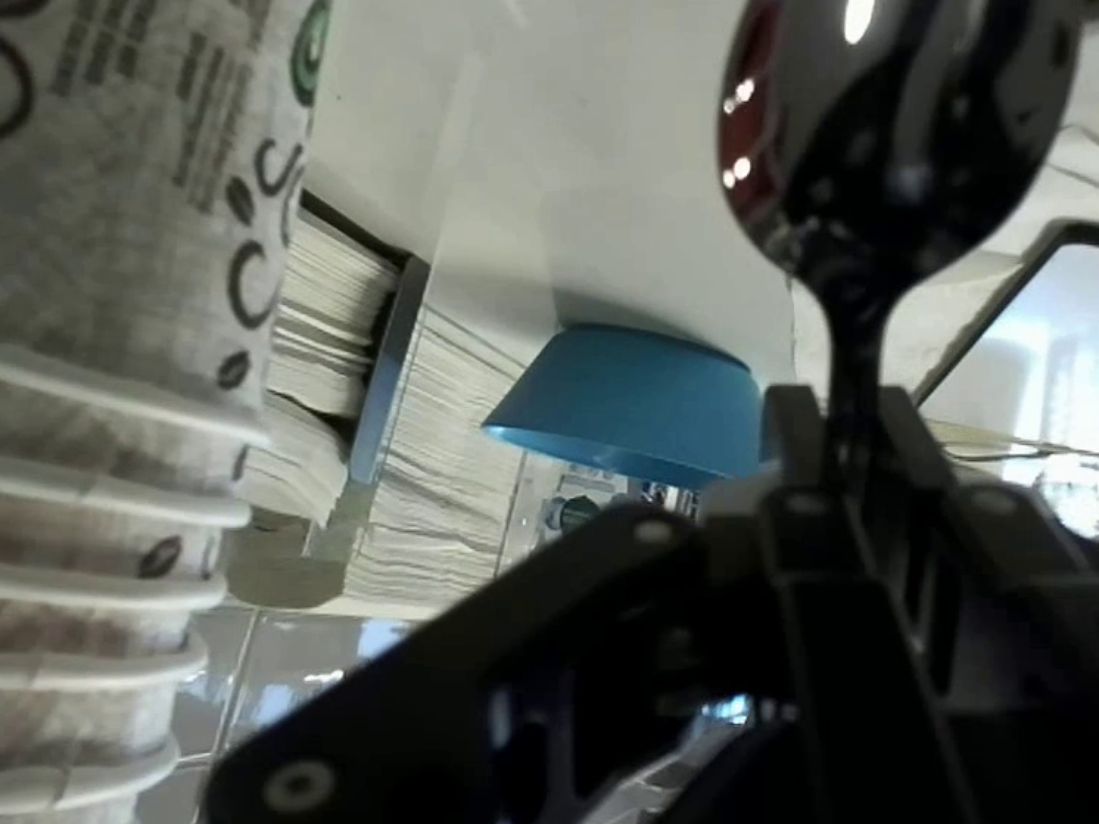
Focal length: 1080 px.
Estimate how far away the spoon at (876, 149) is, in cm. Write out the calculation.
Actual size ≈ 4.3 cm
Edge pixels: (724, 80), (1013, 211)
Size in the image = √((1013 − 724)² + (211 − 80)²) = 317 px
Distance = focal length × actual size ÷ size in the image = 1080 × 4.3 ÷ 317 = 14.6 cm
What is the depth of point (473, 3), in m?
0.258
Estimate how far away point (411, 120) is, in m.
0.344
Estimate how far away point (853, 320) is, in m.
0.156
